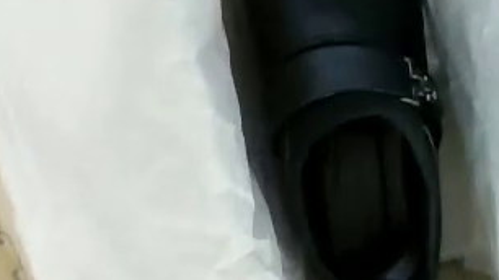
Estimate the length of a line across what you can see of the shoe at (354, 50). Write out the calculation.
Real size: about 7.1 cm
Endpoints: (259, 69), (422, 38)
Size in the image = sqrt((422 - 259)^2 + (69 - 38)^2) = 166 px
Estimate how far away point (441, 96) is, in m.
0.283
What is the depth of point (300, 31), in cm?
23.0
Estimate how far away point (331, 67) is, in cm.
22.6
